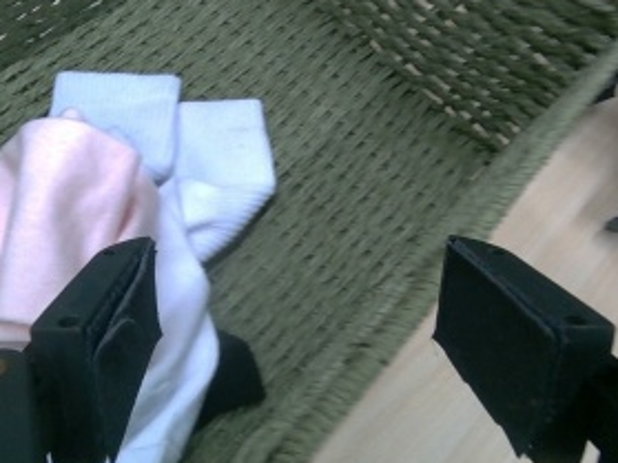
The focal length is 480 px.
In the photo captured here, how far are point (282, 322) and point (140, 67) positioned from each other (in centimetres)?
17.3

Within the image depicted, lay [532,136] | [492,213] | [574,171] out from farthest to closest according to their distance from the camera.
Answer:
[574,171] → [532,136] → [492,213]

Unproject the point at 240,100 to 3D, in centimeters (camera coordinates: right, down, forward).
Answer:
(-4.1, -7.6, 27.7)

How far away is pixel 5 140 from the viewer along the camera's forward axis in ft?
0.795

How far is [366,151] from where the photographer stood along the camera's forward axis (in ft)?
0.979

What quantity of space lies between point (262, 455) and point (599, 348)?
8.1 centimetres

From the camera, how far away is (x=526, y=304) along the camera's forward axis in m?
0.079

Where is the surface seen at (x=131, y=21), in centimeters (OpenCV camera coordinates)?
(-11.1, -13.2, 29.2)

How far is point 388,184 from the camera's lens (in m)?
0.293

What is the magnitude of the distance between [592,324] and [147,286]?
7.3 centimetres

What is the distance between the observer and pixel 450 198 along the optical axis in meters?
0.301

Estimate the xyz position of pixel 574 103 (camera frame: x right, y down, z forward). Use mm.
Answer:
(97, -47, 189)

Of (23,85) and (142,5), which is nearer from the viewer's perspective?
(23,85)

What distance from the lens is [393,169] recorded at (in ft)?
0.978

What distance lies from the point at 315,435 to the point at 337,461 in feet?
0.416

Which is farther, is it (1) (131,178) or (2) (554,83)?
(2) (554,83)

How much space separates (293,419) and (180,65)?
23.4 cm

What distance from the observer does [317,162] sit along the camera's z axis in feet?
0.942

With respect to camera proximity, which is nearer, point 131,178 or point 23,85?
point 131,178

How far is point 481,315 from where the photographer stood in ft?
0.293

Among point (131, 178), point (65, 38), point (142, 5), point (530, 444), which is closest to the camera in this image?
point (530, 444)

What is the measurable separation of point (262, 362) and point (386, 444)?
2.94 inches

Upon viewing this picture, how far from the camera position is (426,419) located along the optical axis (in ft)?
0.831
